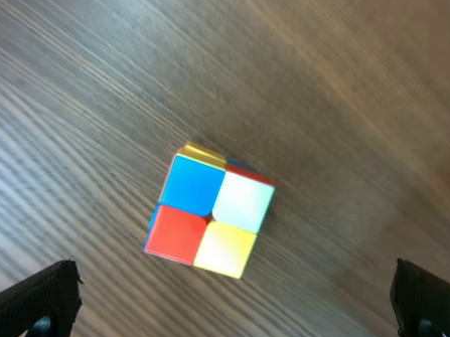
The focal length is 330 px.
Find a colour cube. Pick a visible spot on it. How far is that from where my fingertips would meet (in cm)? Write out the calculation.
Where the fingertips would meet: pixel (233, 277), depth: about 9.5 cm
Colour cube: pixel (208, 215), depth: about 15.6 cm
Forward = object depth - fingertip depth = 15.6 - 9.5 = 6.1 cm
Right of the fingertips: about -1.3 cm
Down from the fingertips: about -0.8 cm
Total distance = sqrt(forward^2 + right^2 + down^2) = sqrt(6.1^2 + (-1.3)^2 + (-0.8)^2) = 6.3 cm
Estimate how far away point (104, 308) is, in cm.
20.7
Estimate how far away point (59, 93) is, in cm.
18.7
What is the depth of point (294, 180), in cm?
20.7
